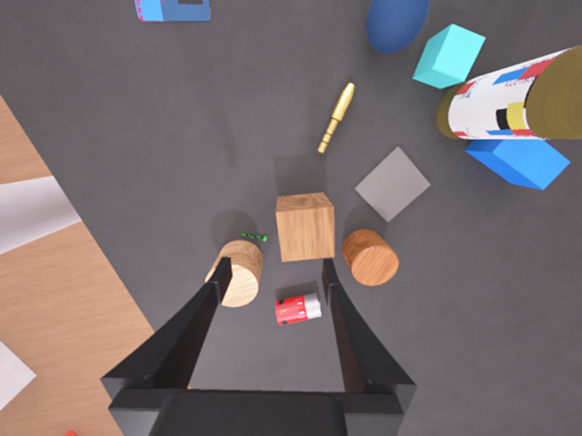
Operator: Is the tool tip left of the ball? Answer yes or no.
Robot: Yes
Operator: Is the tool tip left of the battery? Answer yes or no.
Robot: Yes
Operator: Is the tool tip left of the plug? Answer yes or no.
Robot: Yes
